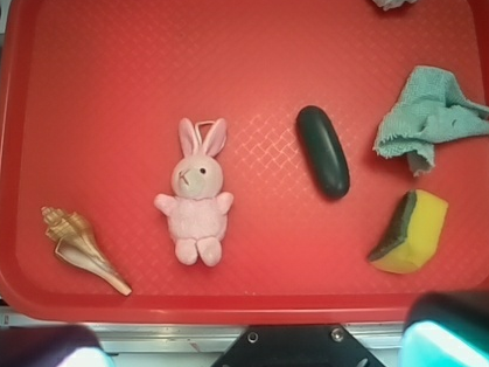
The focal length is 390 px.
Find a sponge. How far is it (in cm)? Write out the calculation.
Location: (412, 232)
Opposite edges: (391, 272), (435, 196)
Size in pixels = sqrt((435 - 391)^2 + (272 - 196)^2) = 88 px
True size ≈ 6.3 cm
Distance = focal length * true size / size in pixels = 390 * 6.3 / 88 = 27.9 cm
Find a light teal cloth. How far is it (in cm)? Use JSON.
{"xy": [433, 119], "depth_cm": 26.6}
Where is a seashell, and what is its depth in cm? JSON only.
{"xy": [83, 249], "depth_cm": 26.4}
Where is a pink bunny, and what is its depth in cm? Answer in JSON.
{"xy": [197, 196], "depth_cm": 26.0}
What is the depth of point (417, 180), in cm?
29.7
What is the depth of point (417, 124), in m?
0.271
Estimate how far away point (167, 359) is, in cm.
28.0
